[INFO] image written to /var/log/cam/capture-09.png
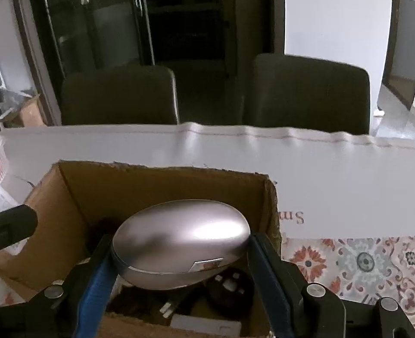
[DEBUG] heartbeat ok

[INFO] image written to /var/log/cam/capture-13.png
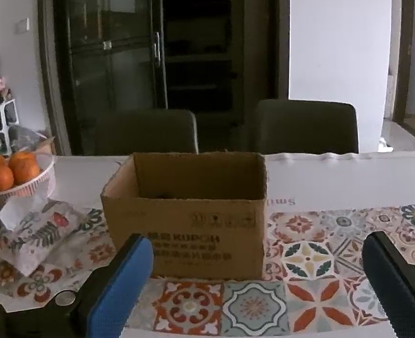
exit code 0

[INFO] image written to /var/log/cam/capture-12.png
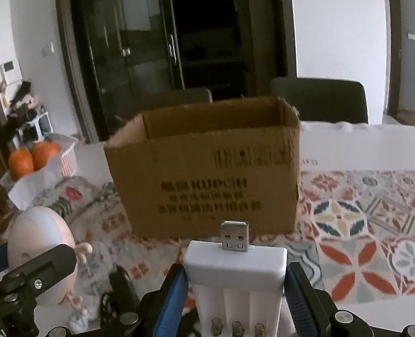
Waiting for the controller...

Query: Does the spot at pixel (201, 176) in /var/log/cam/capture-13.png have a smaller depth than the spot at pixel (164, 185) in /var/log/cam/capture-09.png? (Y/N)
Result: N.
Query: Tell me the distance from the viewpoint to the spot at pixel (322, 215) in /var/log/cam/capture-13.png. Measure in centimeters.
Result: 56.3 cm.
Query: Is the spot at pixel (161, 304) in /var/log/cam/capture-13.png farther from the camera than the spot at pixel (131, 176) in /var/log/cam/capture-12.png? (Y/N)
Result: Y.
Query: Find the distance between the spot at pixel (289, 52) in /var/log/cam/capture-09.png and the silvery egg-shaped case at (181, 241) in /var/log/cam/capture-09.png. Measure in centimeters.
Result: 134.7 cm.
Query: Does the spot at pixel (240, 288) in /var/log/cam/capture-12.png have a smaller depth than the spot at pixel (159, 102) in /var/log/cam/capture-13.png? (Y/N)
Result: Y.
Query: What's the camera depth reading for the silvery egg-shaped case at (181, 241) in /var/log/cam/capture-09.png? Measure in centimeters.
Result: 8.9 cm.
